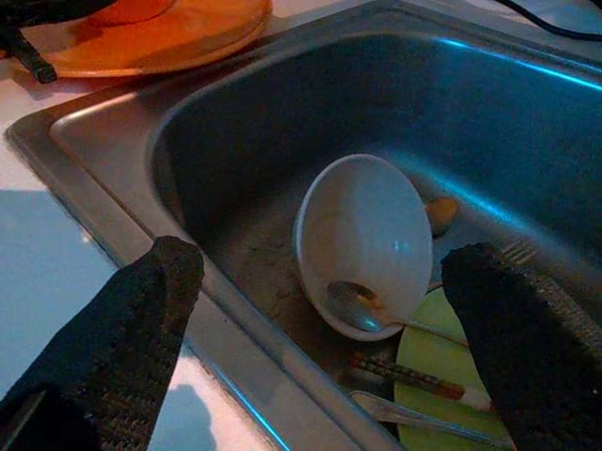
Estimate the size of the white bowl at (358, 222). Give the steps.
Actual size ≈ 16.4 cm
Opposite edges: (343, 157), (386, 337)
Size in the image = √((386 - 343)² + (337 - 157)²) = 185 px
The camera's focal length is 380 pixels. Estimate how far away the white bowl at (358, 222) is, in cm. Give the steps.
Depth = focal length · actual size / size in the image = 380 · 16.4 / 185 = 33.7 cm
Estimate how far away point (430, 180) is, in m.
0.461
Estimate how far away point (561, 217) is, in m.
0.394
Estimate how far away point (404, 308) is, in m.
0.355
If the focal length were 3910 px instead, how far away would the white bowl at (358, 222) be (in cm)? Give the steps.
Depth = focal length · actual size / size in the image = 3910 · 16.4 / 185 = 346.6 cm
